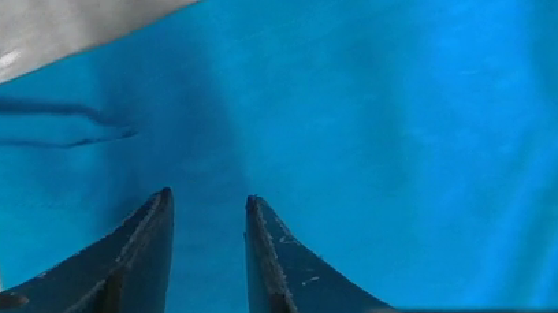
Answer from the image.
Lateral shift needed to align the end effector with the teal cloth at (439, 90)?
A: 72 millimetres to the right
B: 72 millimetres to the left
A

In the approach direction, what's the distance between the fingertips and the teal cloth at (439, 90)?
A: 63 millimetres
B: 39 millimetres
B

